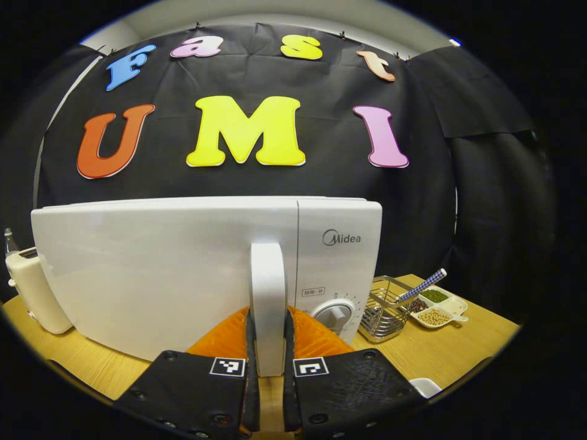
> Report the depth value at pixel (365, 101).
57.9 cm
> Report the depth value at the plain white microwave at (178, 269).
11.9 cm
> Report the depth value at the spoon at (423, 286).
20.7 cm
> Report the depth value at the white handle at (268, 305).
10.9 cm
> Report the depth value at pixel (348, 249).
14.2 cm
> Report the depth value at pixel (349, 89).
56.2 cm
